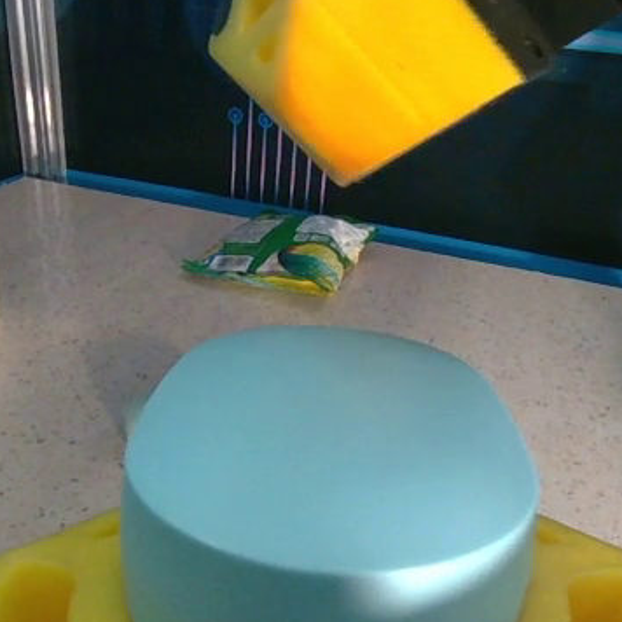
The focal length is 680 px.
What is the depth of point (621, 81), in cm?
62.8
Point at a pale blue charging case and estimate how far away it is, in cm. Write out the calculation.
Location: (329, 498)
Endpoints: (123, 521), (533, 521)
Apparent size = 533 - 123 = 410 px
True size ≈ 3.4 cm
Distance from the camera = focal length · true size / apparent size = 680 · 3.4 / 410 = 5.6 cm
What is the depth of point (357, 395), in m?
0.07
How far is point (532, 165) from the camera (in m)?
0.68
